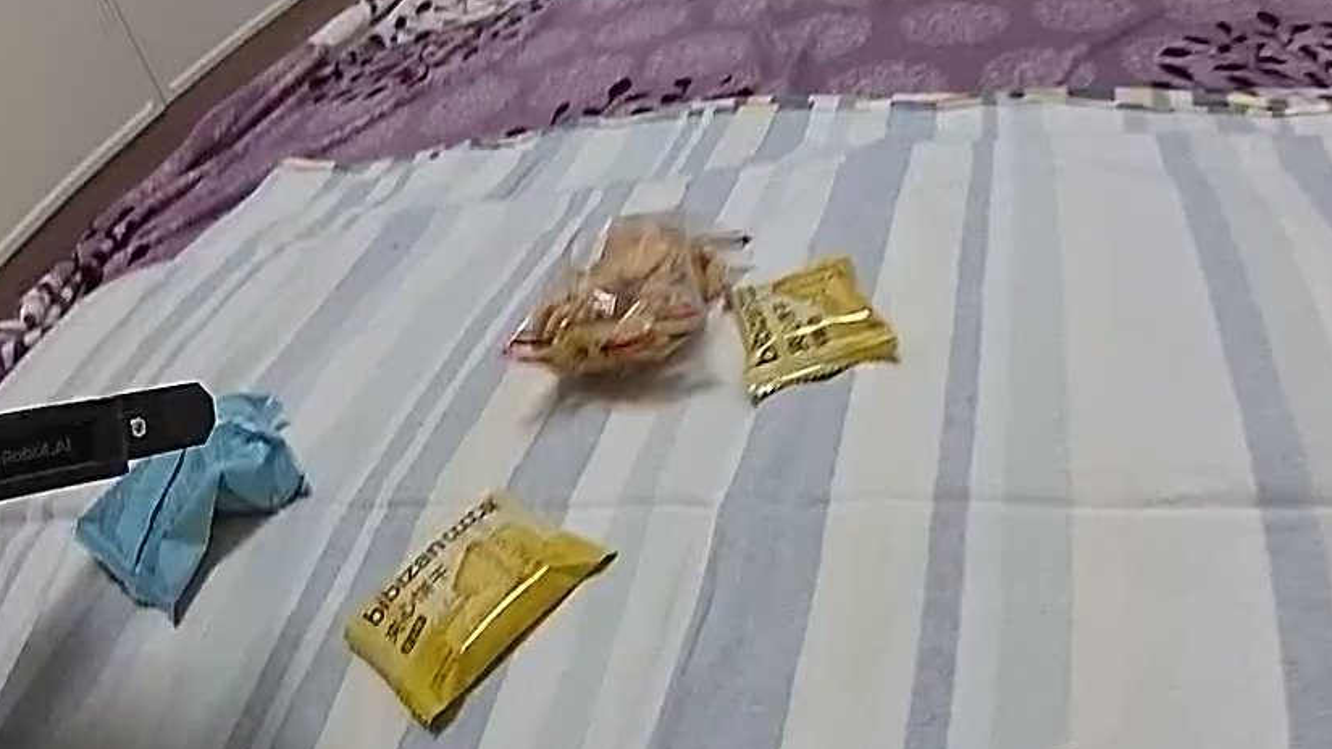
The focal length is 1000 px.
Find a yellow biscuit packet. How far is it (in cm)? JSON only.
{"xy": [501, 570], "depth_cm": 30.2}
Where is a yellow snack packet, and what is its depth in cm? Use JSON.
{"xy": [806, 323], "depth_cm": 34.9}
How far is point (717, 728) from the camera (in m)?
0.256
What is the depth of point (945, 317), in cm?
35.6
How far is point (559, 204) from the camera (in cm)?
53.4
